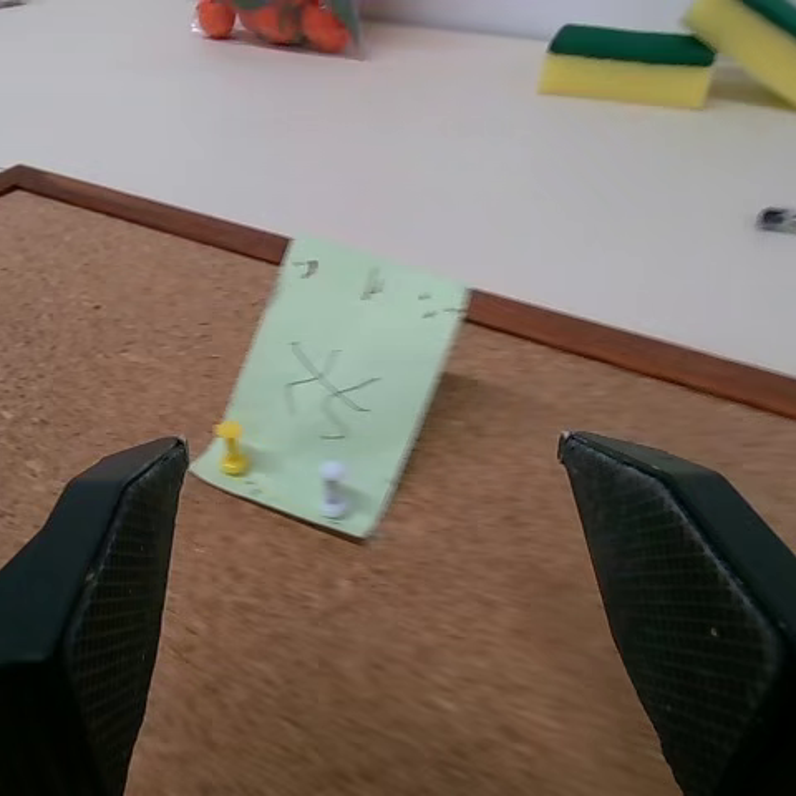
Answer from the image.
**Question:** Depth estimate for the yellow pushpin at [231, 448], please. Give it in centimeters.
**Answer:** I'd estimate 16.4 cm.

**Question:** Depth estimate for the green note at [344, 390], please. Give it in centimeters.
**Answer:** I'd estimate 17.1 cm.

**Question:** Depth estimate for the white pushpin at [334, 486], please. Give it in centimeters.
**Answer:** I'd estimate 16.1 cm.

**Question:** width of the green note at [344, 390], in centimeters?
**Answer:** My estimate is 5.0 cm.

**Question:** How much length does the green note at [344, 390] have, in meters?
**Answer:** 0.071 m or so.

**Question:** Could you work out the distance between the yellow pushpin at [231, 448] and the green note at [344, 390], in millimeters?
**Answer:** That's roughly 33 mm.

